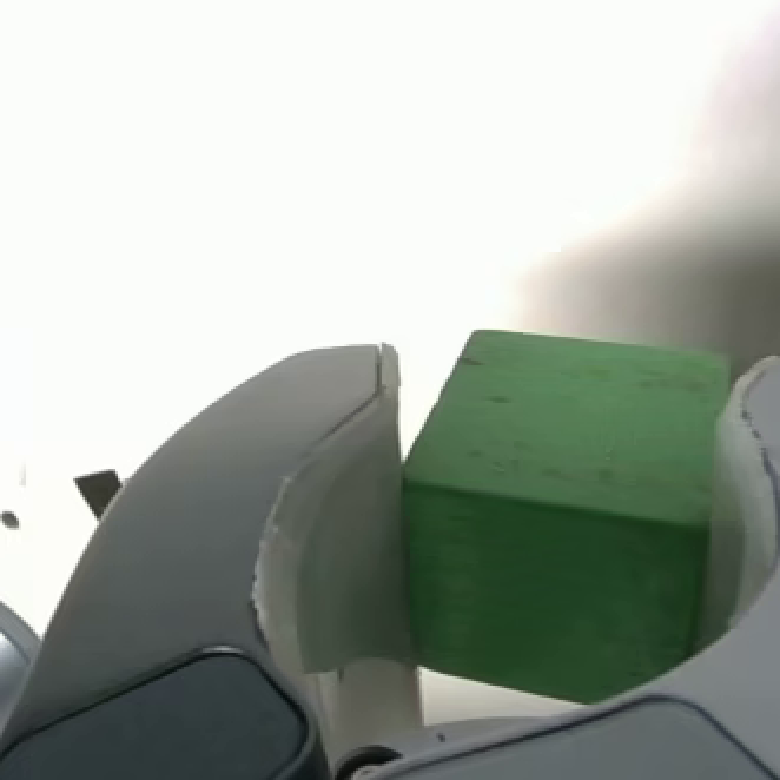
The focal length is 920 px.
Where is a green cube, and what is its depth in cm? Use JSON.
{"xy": [559, 470], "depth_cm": 11.5}
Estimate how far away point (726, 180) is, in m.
0.241
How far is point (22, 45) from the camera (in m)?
0.270
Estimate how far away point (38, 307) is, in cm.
31.4
